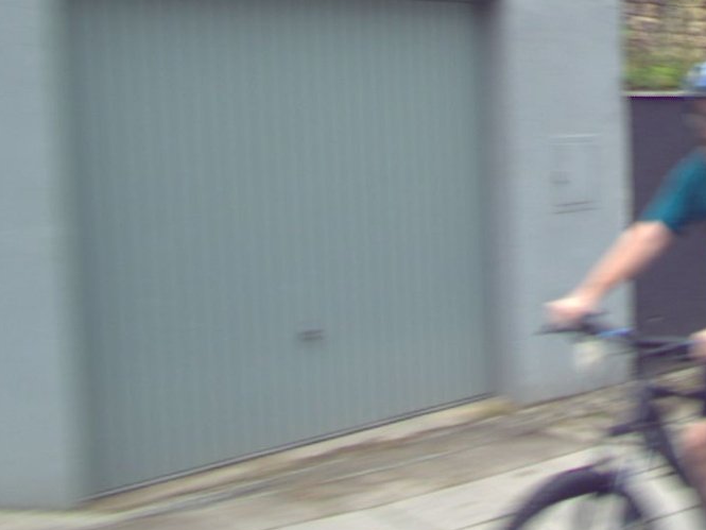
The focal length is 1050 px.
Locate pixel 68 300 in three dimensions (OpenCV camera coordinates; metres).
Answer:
(-1.27, 0.14, 5.33)

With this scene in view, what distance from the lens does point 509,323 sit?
21.3ft

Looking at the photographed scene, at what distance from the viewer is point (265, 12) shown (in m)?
5.64

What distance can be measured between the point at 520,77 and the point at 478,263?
1132 mm

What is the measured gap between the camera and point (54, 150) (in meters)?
5.24

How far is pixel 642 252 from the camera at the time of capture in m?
3.17

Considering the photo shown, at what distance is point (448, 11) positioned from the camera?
6208 mm

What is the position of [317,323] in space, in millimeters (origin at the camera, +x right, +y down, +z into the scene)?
(-163, 297, 5961)

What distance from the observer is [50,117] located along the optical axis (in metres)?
4.99

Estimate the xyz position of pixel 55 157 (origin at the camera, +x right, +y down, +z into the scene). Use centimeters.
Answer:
(-131, -49, 523)

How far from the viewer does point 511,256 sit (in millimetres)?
6396

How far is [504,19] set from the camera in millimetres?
6179

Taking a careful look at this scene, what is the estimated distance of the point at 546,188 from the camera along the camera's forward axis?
20.9 ft
